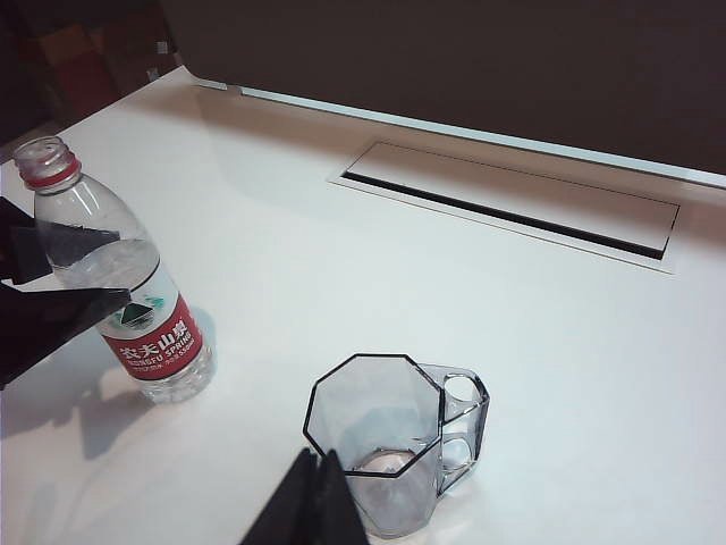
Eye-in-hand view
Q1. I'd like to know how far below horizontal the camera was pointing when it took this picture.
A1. approximately 43 deg

